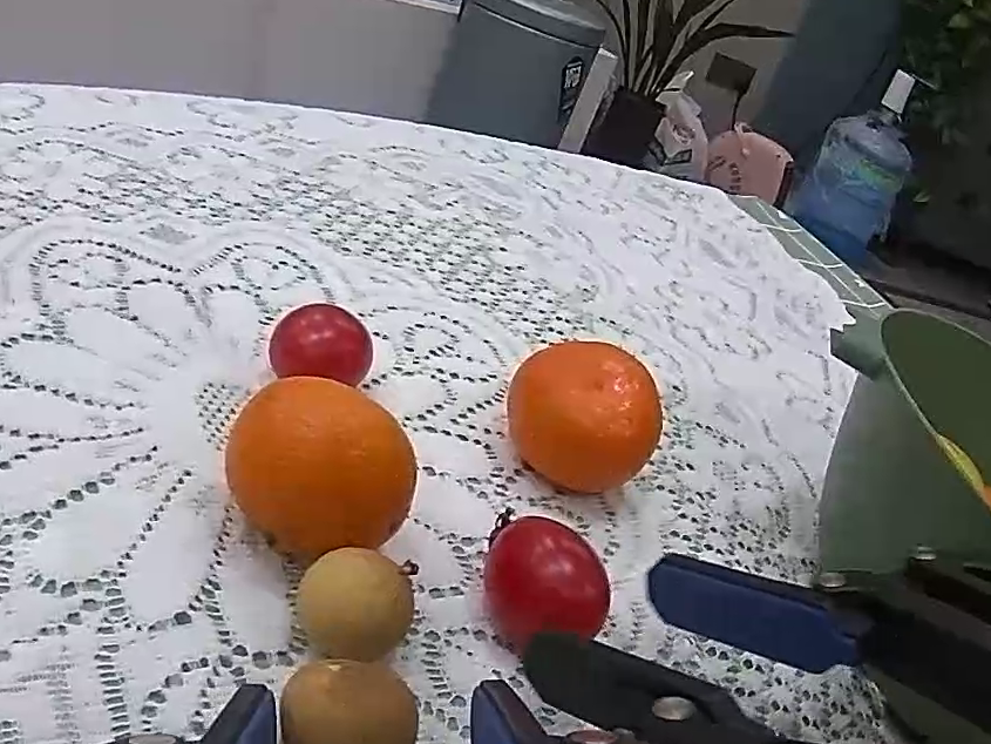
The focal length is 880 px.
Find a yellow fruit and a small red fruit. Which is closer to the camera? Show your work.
Yellow fruit: at (350, 599), depth ≈ 18.5 cm
Small red fruit: at (317, 338), depth ≈ 25.2 cm
Compare the depths: 18.5 < 25.2
Answer: yellow fruit
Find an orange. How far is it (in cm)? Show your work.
Pixel: (317, 460)
Edge pixels: (247, 403), (393, 533)
Size in pixels = √((393 − 247)² + (533 − 403)²) = 195 px
Actual size ≈ 4.5 cm
Distance = focal length × actual size ÷ size in pixels = 880 × 4.5 ÷ 195 = 20.3 cm
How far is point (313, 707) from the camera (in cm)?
16.4
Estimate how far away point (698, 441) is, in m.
0.320
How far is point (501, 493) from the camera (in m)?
0.262
